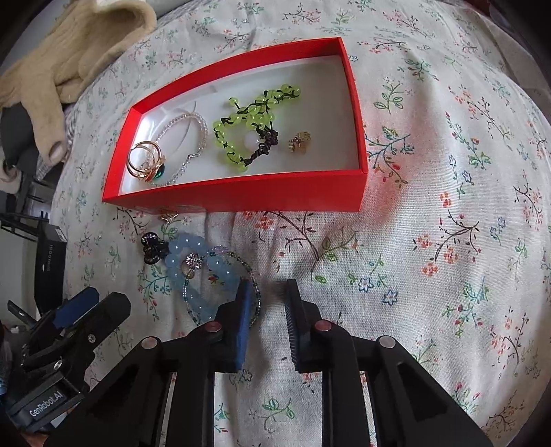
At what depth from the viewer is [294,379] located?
107 millimetres

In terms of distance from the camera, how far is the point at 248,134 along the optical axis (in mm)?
102

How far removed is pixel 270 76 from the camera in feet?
0.35

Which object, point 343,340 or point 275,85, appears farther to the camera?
point 275,85

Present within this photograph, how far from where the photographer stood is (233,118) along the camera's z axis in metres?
0.10

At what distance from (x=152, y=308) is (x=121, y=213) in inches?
4.22

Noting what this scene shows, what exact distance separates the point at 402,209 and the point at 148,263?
7.32 inches

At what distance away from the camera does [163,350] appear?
0.218 ft

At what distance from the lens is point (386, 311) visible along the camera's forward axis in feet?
0.34

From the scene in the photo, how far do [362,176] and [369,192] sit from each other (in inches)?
2.31

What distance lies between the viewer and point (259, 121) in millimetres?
101

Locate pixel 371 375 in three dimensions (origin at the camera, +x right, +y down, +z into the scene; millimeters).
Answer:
(39, 54, 60)

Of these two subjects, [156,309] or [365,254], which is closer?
[365,254]

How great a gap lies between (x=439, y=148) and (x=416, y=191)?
0.142ft

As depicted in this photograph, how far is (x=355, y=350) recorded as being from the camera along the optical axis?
0.208 feet

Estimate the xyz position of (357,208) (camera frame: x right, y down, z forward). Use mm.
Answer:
(49, -14, 110)

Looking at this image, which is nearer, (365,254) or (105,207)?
(365,254)
